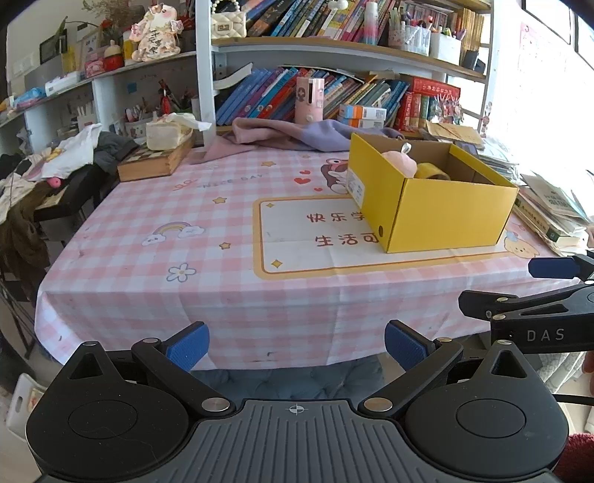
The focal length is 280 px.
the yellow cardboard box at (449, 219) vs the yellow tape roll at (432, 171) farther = The yellow tape roll
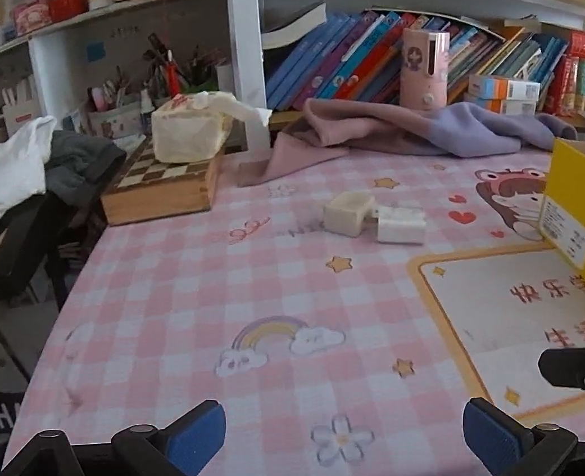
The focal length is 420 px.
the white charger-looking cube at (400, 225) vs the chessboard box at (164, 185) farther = The chessboard box
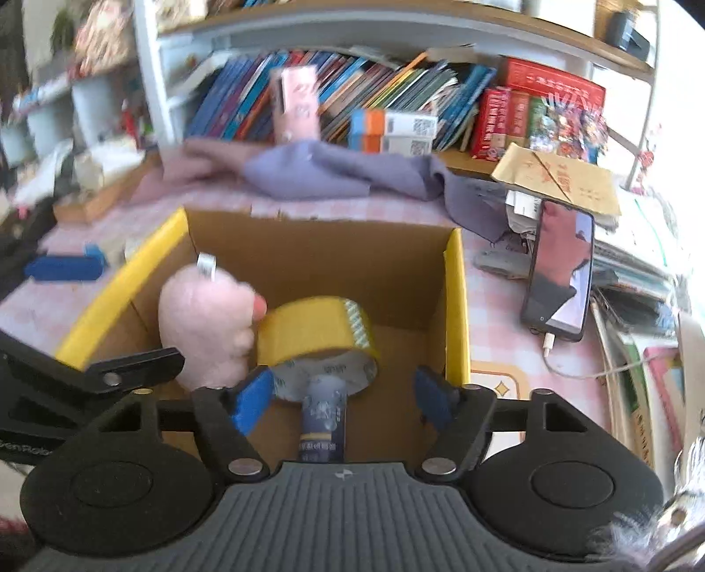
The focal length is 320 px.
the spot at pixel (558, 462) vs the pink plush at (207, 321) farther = The pink plush at (207, 321)
